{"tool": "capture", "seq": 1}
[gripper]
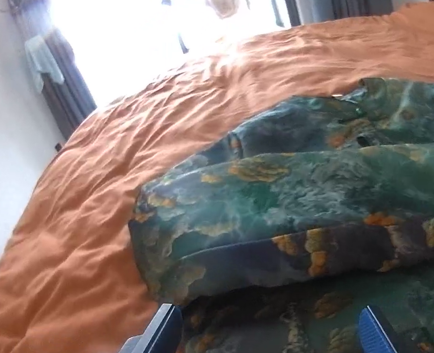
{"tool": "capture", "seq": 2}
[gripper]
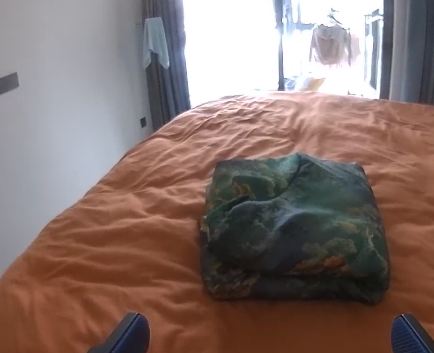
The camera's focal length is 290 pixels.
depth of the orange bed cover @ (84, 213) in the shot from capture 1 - 42.6cm
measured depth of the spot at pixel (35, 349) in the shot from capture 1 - 23.2cm
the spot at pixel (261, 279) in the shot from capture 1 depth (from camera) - 19.0cm
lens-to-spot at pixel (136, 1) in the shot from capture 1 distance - 218.1cm
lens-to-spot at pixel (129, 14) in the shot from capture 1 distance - 223.9cm
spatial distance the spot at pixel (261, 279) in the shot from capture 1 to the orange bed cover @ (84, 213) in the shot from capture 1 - 34.0cm
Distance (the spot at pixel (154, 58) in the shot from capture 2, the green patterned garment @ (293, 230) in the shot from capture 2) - 234.4cm
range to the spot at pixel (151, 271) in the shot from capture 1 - 22.9cm
